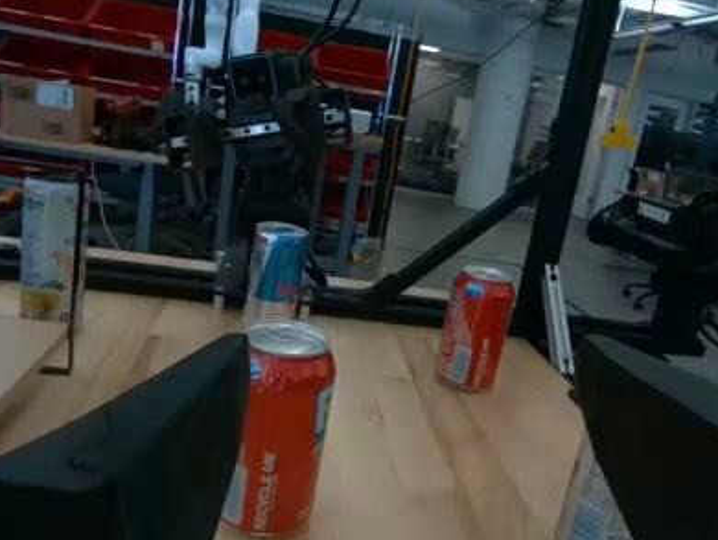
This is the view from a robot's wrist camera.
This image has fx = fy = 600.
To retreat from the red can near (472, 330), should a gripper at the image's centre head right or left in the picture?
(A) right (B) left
B

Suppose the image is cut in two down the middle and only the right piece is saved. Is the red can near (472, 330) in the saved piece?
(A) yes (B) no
A

